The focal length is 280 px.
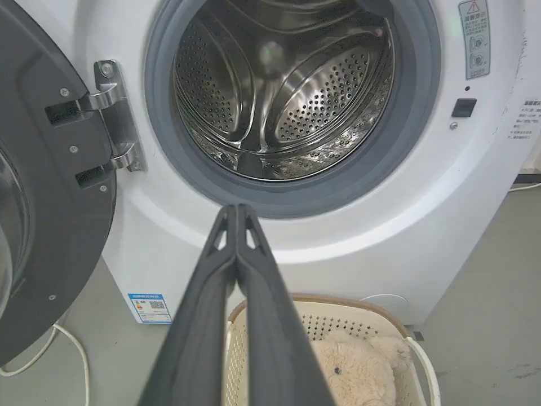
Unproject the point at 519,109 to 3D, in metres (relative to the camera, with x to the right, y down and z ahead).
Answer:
(0.280, -0.106, 0.321)

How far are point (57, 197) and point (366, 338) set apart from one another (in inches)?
21.81

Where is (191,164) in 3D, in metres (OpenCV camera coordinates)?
(-0.111, -0.052, 0.369)

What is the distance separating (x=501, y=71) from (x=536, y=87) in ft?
0.133

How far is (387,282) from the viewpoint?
19.90 inches

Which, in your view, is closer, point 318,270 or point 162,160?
point 162,160

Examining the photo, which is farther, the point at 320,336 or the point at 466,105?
the point at 320,336

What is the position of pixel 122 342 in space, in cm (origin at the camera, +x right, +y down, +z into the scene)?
(-32.6, 30.6, 57.3)

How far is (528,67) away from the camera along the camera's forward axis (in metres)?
0.294

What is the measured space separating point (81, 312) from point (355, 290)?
2.058 ft

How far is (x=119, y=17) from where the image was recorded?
26.0 centimetres

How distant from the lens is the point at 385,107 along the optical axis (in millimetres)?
384

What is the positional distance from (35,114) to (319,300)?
19.19 inches

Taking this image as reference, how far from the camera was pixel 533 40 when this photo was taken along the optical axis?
0.911ft

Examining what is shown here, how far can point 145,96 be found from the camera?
310 mm

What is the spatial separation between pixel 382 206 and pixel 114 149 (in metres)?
0.382

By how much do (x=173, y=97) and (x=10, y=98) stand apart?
0.163 meters

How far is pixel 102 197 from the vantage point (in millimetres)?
311

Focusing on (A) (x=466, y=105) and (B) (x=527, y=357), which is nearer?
(A) (x=466, y=105)

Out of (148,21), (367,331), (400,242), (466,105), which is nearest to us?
(148,21)

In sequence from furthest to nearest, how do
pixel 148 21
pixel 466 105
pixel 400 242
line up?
pixel 400 242
pixel 466 105
pixel 148 21

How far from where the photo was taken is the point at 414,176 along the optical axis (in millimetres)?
396

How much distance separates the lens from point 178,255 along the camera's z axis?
44.8 centimetres
